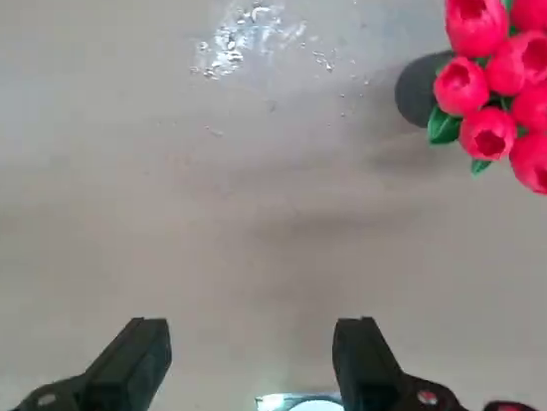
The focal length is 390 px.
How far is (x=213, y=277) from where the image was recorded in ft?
2.127

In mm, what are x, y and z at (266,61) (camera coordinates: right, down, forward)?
(-10, -202, 538)

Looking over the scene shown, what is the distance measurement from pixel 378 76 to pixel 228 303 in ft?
1.418

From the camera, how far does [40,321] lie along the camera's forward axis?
2.325ft

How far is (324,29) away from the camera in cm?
51.9

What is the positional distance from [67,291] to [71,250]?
0.082 metres

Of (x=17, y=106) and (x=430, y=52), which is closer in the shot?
(x=430, y=52)

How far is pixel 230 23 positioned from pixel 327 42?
0.136 metres

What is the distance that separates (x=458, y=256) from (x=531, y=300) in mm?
144

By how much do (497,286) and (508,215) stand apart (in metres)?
0.120

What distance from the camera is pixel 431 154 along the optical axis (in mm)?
556

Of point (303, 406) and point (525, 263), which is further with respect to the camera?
point (303, 406)

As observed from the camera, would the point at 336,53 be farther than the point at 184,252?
No

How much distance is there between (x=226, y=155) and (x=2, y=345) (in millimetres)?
580

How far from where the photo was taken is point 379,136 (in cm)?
55.4

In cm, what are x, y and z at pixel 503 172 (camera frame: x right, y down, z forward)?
(33.7, -4.8, 55.4)

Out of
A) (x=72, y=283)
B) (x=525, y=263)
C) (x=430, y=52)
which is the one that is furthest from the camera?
(x=72, y=283)

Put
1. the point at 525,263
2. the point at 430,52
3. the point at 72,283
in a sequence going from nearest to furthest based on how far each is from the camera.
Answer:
1. the point at 430,52
2. the point at 525,263
3. the point at 72,283

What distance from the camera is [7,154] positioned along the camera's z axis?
0.616 metres

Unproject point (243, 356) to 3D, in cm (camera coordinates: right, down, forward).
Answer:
(-5.4, 27.2, 69.1)

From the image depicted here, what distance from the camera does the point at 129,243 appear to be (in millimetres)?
644

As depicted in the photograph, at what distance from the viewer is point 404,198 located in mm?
578

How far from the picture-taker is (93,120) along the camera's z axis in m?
0.587
